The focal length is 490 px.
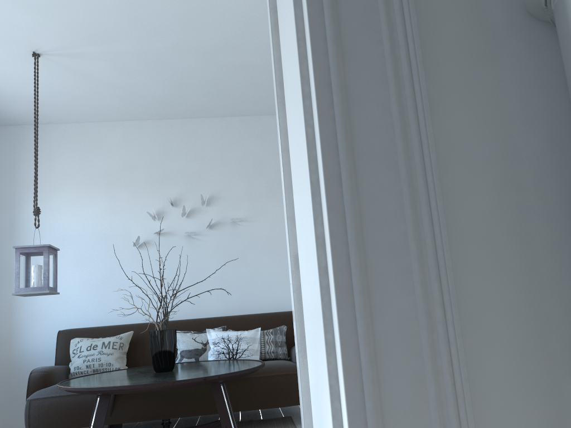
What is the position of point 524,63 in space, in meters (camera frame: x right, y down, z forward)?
(0.41, -0.28, 0.86)

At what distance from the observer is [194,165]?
4860mm

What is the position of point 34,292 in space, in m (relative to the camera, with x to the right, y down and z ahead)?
(-1.62, 0.45, 3.19)

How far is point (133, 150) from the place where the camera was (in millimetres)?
4833

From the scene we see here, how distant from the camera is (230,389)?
11.7ft

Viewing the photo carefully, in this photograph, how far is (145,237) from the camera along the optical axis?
15.4ft

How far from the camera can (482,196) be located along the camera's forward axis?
31.6 inches

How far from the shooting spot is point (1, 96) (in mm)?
4184

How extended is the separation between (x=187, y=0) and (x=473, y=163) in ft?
9.32

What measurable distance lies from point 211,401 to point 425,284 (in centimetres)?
314

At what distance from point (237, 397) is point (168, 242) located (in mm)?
1749

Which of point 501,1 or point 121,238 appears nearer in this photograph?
point 501,1

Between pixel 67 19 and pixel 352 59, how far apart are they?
10.2 feet

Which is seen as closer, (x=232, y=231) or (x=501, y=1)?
(x=501, y=1)

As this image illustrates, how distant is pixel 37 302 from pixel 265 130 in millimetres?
2688

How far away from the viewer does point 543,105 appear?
33.2 inches

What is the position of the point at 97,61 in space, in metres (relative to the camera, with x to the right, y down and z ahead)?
(-1.43, -1.23, 3.76)

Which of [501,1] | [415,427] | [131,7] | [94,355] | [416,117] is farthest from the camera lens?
[94,355]

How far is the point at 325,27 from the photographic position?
779 millimetres

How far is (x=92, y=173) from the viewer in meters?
4.76

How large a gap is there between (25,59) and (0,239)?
5.83 feet

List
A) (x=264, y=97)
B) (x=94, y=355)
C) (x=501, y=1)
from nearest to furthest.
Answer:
(x=501, y=1) → (x=94, y=355) → (x=264, y=97)

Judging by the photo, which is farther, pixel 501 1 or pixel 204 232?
pixel 204 232
